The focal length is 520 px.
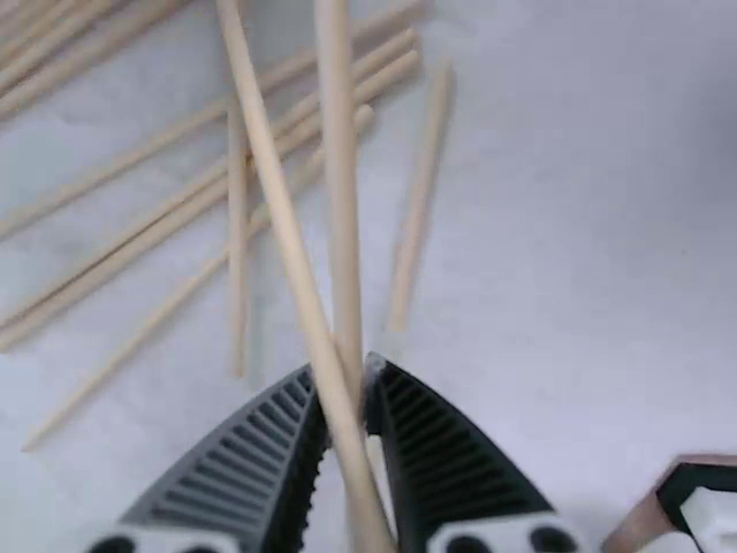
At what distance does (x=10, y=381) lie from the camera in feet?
0.712

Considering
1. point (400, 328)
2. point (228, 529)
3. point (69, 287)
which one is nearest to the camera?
point (228, 529)

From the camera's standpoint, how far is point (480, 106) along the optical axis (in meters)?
0.156

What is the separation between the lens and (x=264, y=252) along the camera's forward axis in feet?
0.590

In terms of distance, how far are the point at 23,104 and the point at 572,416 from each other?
0.223 m

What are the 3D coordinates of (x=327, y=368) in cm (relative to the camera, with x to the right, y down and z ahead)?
(-0.9, 2.0, 11.6)

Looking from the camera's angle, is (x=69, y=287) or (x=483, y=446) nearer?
(x=483, y=446)

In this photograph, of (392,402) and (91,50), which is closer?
(392,402)

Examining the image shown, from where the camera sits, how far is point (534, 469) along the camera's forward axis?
0.170m

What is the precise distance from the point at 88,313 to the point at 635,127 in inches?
7.84

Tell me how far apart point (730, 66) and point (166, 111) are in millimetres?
172

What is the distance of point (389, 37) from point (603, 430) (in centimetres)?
13.8

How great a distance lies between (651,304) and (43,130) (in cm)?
21.6

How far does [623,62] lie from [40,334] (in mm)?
227

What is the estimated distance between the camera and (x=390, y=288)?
171mm

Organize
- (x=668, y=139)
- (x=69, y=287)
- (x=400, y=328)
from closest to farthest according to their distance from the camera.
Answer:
(x=668, y=139) < (x=400, y=328) < (x=69, y=287)

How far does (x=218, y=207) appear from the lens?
0.181 meters

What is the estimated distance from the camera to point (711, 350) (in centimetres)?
15.1

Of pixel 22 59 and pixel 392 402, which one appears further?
pixel 22 59

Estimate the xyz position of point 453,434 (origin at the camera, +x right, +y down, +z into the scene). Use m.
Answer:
(0.016, 0.030, 0.101)

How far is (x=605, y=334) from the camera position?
0.158m

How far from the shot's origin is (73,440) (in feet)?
0.701

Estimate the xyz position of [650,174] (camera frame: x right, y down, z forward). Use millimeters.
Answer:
(79, -29, 148)
